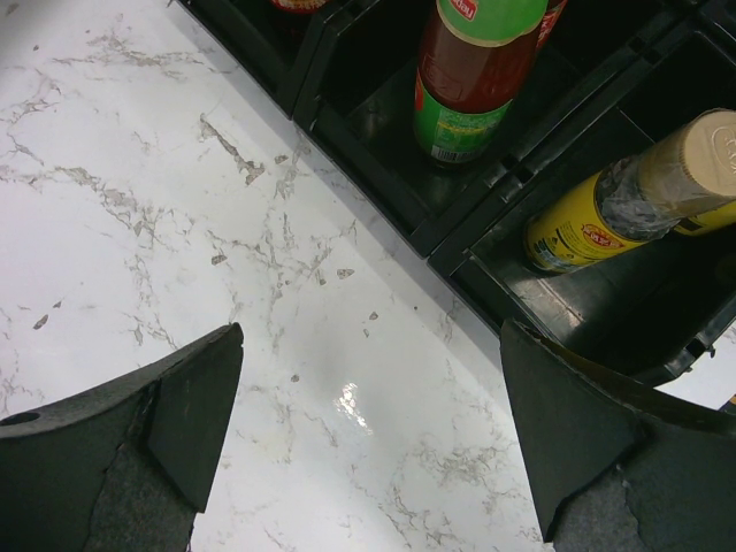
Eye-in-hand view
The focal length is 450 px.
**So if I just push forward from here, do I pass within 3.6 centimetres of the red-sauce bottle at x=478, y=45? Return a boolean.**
false

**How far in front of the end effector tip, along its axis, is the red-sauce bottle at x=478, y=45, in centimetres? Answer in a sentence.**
The approach-axis offset between the TCP and the red-sauce bottle at x=478, y=45 is 9.8 centimetres.

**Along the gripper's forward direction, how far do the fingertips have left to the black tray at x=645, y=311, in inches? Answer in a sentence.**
Ignoring sideways offset, the black tray at x=645, y=311 is ahead of the fingertips along the approach axis by 2.9 inches.

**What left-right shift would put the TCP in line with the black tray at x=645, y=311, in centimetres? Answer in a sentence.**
In the left-right direction, the black tray at x=645, y=311 is displaced from the claw by 16.4 centimetres to the right.

